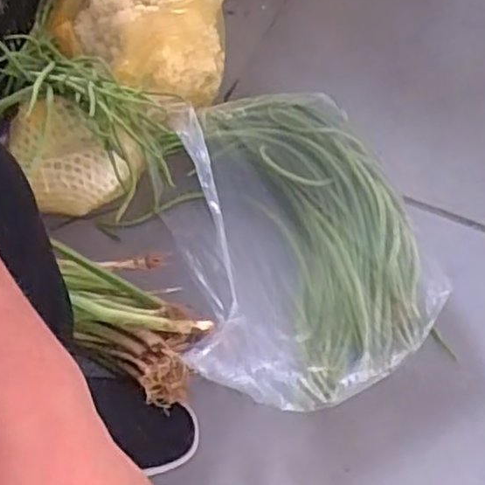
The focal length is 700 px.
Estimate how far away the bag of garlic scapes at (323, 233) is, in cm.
83.4
